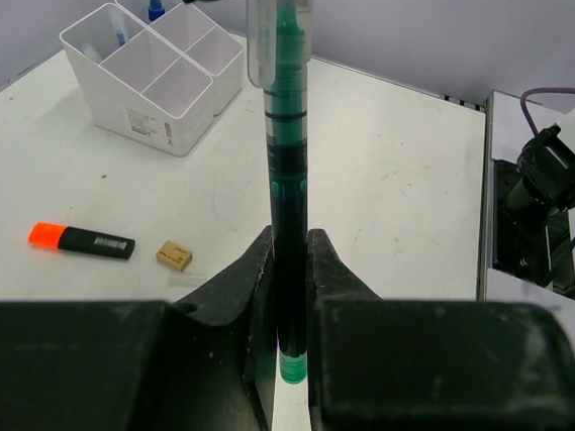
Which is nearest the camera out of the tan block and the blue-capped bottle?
The tan block.
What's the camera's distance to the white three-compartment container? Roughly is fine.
0.55 m.
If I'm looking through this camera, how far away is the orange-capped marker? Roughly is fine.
0.42 m.
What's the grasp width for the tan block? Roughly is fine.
0.03 m.
